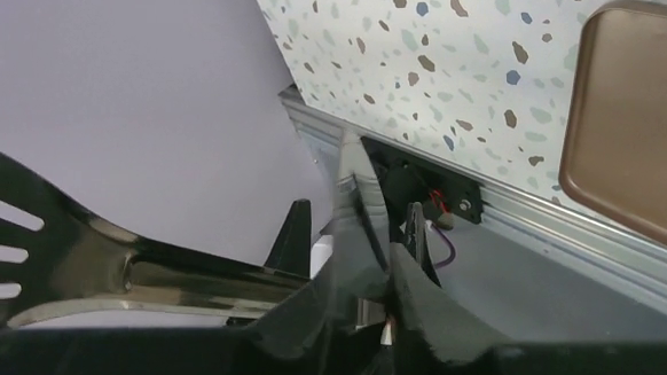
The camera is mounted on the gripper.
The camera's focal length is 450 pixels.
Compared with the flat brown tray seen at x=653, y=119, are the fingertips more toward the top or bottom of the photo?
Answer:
bottom
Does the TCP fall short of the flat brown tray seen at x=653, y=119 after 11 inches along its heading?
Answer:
no
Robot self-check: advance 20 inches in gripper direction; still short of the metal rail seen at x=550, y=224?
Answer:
no
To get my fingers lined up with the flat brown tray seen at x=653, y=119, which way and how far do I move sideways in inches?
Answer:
right: 7.5 inches
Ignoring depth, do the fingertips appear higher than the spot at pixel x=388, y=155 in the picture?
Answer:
no
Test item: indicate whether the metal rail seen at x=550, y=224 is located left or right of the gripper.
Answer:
right
